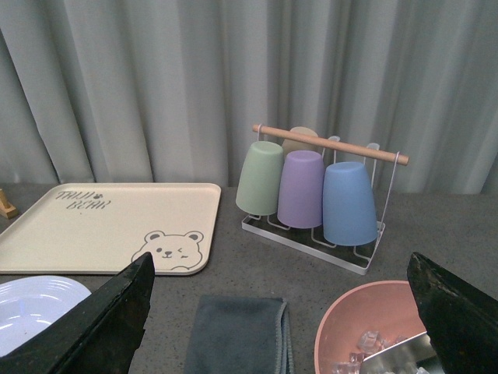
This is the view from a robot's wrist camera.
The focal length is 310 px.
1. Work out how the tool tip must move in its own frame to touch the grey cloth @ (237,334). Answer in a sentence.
The TCP reaches the grey cloth @ (237,334) after a tool-frame translation of 2.3 cm left, 27.2 cm down and 16.3 cm forward.
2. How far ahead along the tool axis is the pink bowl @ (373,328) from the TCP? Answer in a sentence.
The pink bowl @ (373,328) lies ahead of the gripper tips, along the gripper axis, by 14.6 cm.
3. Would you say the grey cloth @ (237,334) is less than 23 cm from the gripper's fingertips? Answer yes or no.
No
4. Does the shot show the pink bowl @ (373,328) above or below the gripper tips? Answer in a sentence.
In the shot, the pink bowl @ (373,328) is below the gripper tips.
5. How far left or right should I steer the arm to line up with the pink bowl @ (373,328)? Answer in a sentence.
Compared with the fingertips, the pink bowl @ (373,328) sits off to the side by 13.1 cm right.
